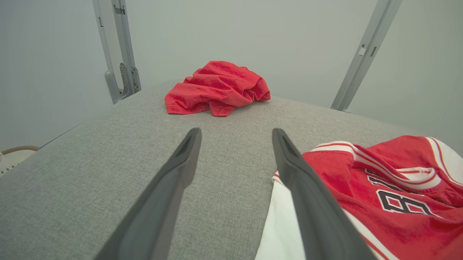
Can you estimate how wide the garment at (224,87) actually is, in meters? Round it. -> about 0.11 m
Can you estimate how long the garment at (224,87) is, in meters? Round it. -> about 0.20 m
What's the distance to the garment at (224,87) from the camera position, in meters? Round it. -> about 0.33 m
